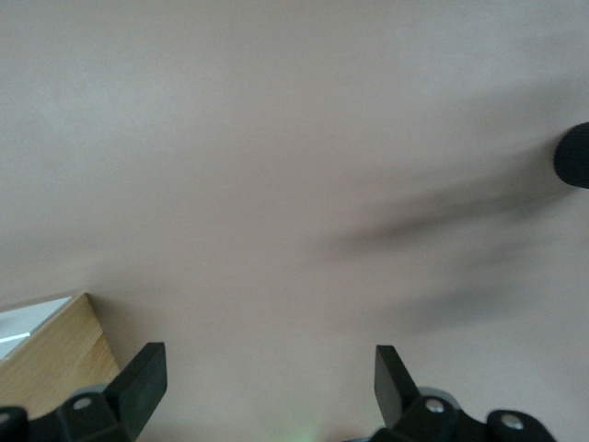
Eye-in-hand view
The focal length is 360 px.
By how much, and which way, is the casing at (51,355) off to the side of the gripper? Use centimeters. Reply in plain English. I need to move sideways to line up with the casing at (51,355), and the move is 30.0 centimetres to the left.
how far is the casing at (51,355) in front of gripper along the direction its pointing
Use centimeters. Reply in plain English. The fingertips would come level with the casing at (51,355) after a forward move of 27.4 centimetres.
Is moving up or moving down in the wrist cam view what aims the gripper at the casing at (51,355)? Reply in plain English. Seen from the hand camera, aiming at the casing at (51,355) calls for a shift down.
